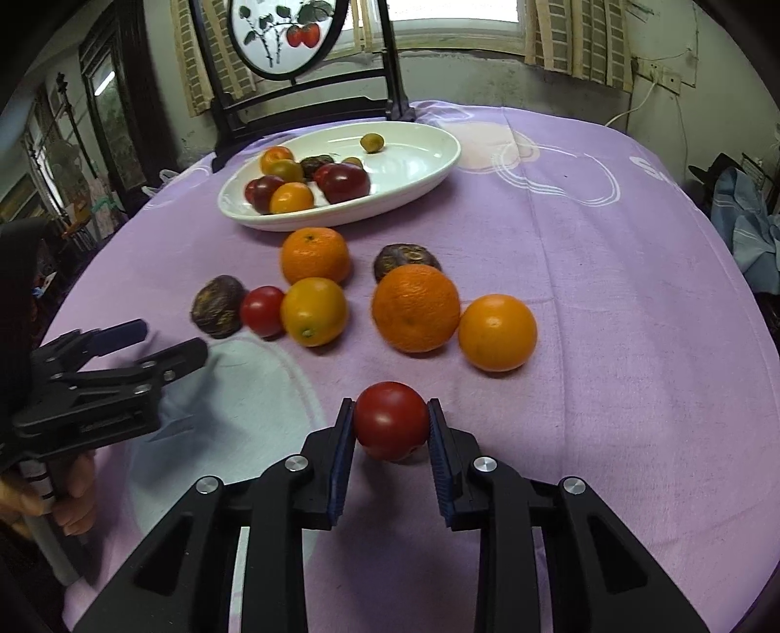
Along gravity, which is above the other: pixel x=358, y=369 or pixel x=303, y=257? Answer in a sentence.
Of pixel x=358, y=369 and pixel x=303, y=257, pixel x=303, y=257 is higher.
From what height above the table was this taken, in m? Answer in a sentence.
The camera is 0.135 m above the table.
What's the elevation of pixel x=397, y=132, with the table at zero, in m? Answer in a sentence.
Pixel x=397, y=132 is 0.021 m above the table.
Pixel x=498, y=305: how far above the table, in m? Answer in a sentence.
Measured up from the table, pixel x=498, y=305 is at 0.031 m.
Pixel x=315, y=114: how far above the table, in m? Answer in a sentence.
Pixel x=315, y=114 is 0.042 m above the table.
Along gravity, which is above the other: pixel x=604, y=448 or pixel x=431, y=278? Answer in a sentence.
Of pixel x=604, y=448 and pixel x=431, y=278, pixel x=431, y=278 is higher.
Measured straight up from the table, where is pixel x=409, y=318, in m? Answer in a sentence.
Pixel x=409, y=318 is 0.029 m above the table.
